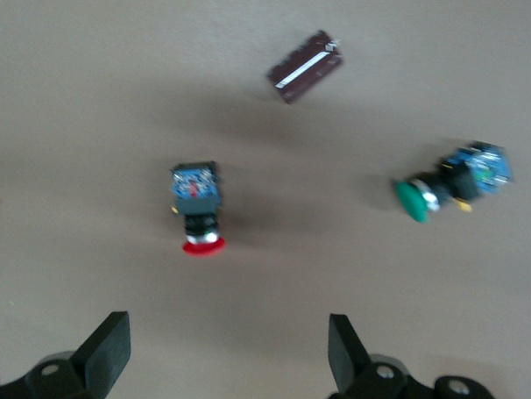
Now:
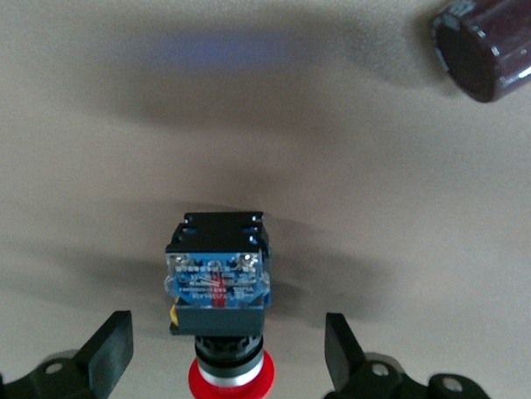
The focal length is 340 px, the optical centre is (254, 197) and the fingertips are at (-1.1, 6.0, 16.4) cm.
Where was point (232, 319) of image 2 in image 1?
[199, 204]
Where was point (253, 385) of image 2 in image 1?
[214, 245]
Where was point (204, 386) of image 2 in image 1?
[190, 246]
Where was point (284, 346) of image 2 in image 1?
[236, 236]
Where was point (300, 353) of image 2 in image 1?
[245, 239]
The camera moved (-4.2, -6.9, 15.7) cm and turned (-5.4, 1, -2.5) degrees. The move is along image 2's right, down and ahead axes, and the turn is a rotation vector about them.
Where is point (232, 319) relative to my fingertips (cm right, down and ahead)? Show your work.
In image 1: (199, 204)
Lens distortion: small
Without the rotation = (199, 204) rotated by (5.4, -1, 2.5) degrees = (193, 169)
Disparity in y = 169 - 319 = -150 px
Pixels from centre = 169 - 197 = -28 px
Depth = (focal length * move down - pixels from centre * move ahead) / disparity = (340 * (-6.9) - (-28) * 15.7) / (-150) = (-2346 - (-439.6)) / (-150) = -1906.4 / (-150) = 12.7 cm
Right of the camera = (x - centre x) * depth / focal length = (232 - 254) * 12.7 / 340 = -0.8 cm
Down from the camera = (y - centre y) * depth / focal length = (319 - 197) * 12.7 / 340 = 4.6 cm
From the fingertips = (right, down, depth) - fingertips = (-0.8, 4.6, 12.7) - (-1.1, 6.0, 16.4) = (0.3, -1.4, -3.7) cm
Between the fingers? no
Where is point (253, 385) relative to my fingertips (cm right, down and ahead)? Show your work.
In image 1: (214, 245)
Lens distortion: small
Without the rotation = (214, 245) rotated by (5.4, -1, 2.5) degrees = (207, 211)
Disparity in y = 211 - 385 = -174 px
Pixels from centre = 211 - 197 = 14 px
Depth = (focal length * move down - pixels from centre * move ahead) / disparity = (340 * (-6.9) - 14 * 15.7) / (-174) = (-2346 - 219.8) / (-174) = -2565.8 / (-174) = 14.7 cm
Right of the camera = (x - centre x) * depth / focal length = (253 - 254) * 14.7 / 340 = 0.0 cm
Down from the camera = (y - centre y) * depth / focal length = (385 - 197) * 14.7 / 340 = 8.1 cm
From the fingertips = (right, down, depth) - fingertips = (0.0, 8.1, 14.7) - (-1.1, 6.0, 16.4) = (1.1, 2.1, -1.7) cm
Between the fingers? no
